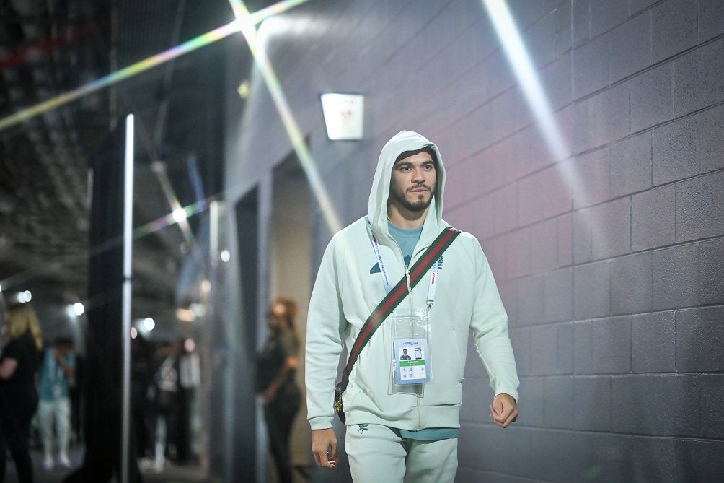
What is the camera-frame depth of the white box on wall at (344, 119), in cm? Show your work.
Edge pixels: (342, 93), (342, 141)
Real size across the line of sight ~ 26.6 cm
Size in the image = 141 - 93 = 48 px
Focal length ~ 990 px
Depth = focal length * real size / size in the image = 990 * 26.6 / 48 = 548.6 cm
